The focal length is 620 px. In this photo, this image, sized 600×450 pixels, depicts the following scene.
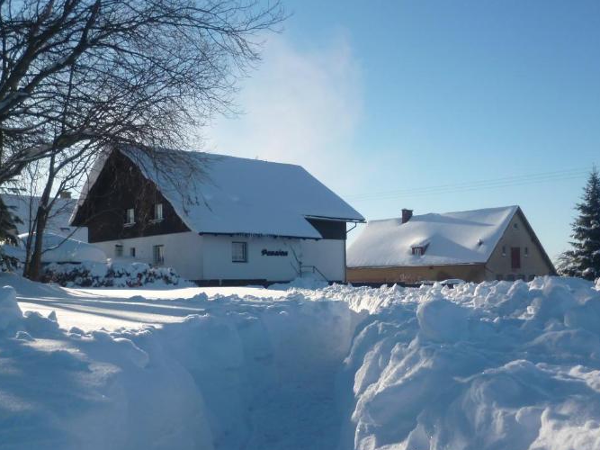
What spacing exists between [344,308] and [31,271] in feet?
29.2

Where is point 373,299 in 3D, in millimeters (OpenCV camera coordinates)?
(1215, 1224, 10054)

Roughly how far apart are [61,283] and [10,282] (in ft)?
36.9

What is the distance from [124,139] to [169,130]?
3.91ft

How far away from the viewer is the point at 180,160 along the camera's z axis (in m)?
13.7

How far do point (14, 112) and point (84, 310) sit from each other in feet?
16.4

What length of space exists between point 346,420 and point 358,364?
1.38 meters

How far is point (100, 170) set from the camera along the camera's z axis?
721 inches

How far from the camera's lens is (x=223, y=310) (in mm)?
9960

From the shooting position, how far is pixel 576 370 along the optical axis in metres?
3.85

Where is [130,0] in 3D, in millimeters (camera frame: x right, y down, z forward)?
(-3065, -4069, 11644)

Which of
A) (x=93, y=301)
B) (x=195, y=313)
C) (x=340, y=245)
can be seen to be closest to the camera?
(x=195, y=313)

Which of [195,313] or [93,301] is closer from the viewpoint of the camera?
[195,313]

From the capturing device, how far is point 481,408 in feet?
11.2

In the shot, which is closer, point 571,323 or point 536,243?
point 571,323

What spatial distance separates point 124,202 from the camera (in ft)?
109

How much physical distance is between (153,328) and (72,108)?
6569 millimetres

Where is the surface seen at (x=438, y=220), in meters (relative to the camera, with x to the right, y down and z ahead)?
(9.95, -0.33, 44.02)

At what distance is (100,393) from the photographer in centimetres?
383

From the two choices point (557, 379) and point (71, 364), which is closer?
point (557, 379)

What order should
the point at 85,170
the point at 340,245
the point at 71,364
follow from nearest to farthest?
the point at 71,364, the point at 85,170, the point at 340,245

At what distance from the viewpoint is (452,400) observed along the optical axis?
3.80 metres

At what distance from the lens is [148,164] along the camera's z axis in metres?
15.0
